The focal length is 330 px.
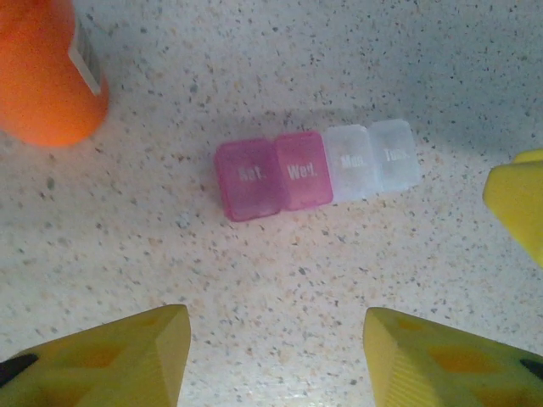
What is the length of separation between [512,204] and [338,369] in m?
0.132

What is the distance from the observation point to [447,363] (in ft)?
0.219

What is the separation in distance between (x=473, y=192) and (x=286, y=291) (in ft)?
0.499

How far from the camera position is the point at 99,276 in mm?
160

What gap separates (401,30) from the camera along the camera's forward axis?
0.223m

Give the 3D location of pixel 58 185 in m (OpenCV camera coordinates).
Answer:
(-0.103, -0.009, 0.157)

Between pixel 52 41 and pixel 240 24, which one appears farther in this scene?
pixel 240 24

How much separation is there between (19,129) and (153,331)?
0.356 ft

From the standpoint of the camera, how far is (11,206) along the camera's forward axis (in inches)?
5.95

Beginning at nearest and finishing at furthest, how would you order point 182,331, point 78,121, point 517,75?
point 182,331, point 78,121, point 517,75

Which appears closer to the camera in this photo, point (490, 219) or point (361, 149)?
point (361, 149)

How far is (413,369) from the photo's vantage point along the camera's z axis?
62 mm

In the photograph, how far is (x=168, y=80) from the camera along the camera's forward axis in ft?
0.576

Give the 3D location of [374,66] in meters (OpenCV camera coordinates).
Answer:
(0.067, -0.089, 0.214)

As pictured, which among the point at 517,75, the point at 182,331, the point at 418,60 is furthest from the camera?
the point at 517,75

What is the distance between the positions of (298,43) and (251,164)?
91mm

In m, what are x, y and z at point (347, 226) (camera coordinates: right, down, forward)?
(0.046, 0.014, 0.201)

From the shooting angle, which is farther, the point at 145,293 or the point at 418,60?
the point at 418,60

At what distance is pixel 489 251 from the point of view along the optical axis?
23.2 centimetres

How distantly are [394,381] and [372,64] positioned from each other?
0.197 m

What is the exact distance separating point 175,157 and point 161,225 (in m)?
0.037

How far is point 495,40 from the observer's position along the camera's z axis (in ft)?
0.813

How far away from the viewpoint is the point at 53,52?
0.315 feet
